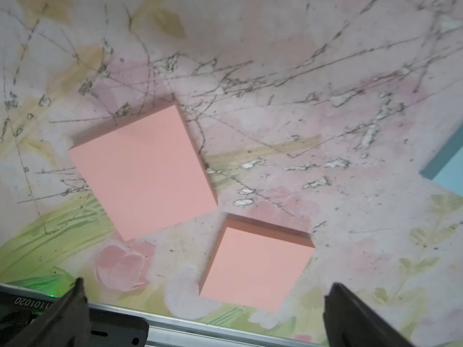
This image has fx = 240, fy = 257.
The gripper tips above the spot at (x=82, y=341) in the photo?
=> yes
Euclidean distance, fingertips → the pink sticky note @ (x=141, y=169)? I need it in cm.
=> 9 centimeters
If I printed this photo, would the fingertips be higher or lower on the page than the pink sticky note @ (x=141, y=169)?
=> lower
